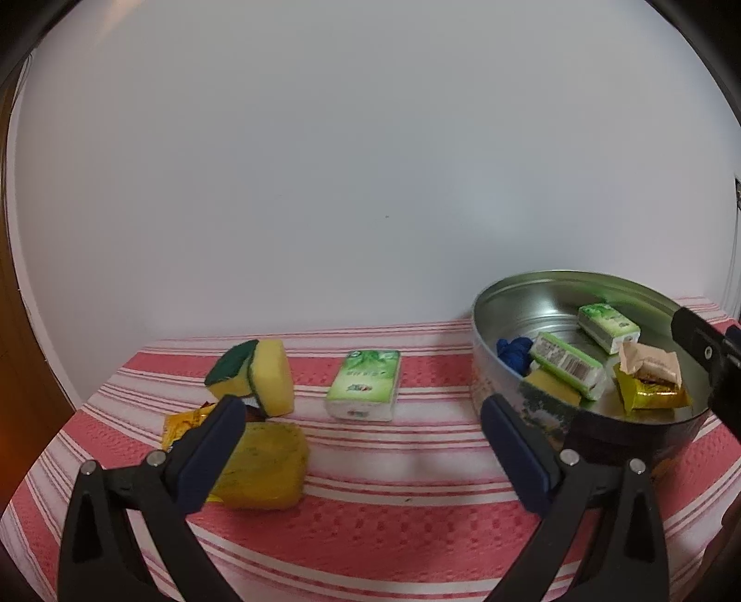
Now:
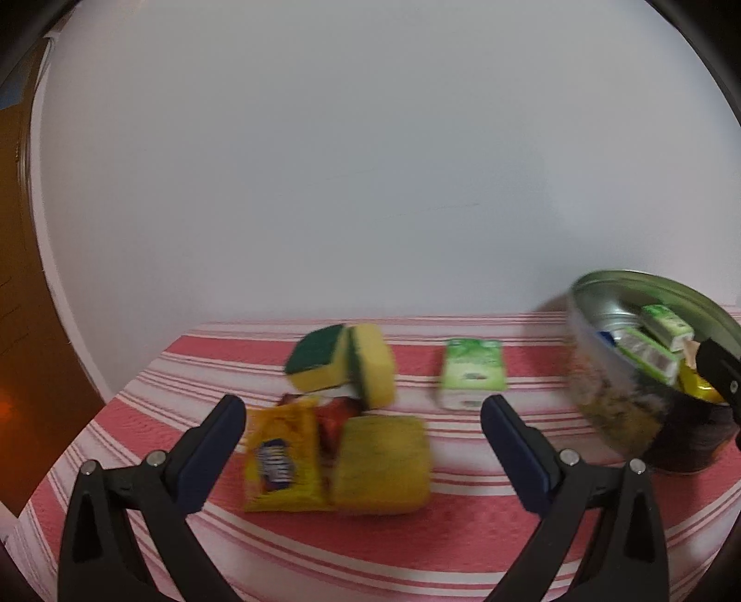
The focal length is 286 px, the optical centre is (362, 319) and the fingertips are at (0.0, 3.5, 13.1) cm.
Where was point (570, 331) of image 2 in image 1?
[472, 341]
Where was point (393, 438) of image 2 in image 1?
[271, 442]
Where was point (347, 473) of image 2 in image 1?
[228, 470]
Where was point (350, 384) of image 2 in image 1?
[254, 394]
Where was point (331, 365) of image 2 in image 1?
[237, 377]
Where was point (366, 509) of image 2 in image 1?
[241, 501]
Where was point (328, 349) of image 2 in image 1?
[239, 363]
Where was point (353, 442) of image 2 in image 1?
[240, 444]
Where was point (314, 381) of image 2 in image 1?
[227, 391]
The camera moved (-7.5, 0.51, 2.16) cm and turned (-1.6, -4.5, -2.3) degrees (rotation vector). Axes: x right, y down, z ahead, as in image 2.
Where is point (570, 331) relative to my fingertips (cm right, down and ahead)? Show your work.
In image 1: (472, 341)
Lens distortion: too large to triangulate
Estimated depth ≈ 20.0 cm
Right of the camera ≈ 18.0 cm
Down from the camera ≈ 1.1 cm
Offset = (right, down, depth) − fingertips = (18.0, 1.1, 20.0) − (0.0, 3.5, 13.1) = (18.0, -2.4, 6.9) cm
Between the fingers? no
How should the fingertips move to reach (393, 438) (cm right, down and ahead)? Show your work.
In image 1: (271, 442)
Lens distortion: too large to triangulate
Estimated depth ≈ 16.7 cm
Right of the camera ≈ 1.9 cm
Down from the camera ≈ 7.5 cm
Offset = (right, down, depth) − fingertips = (1.9, 7.5, 16.7) − (0.0, 3.5, 13.1) = (1.9, 4.0, 3.6) cm
Between the fingers? no
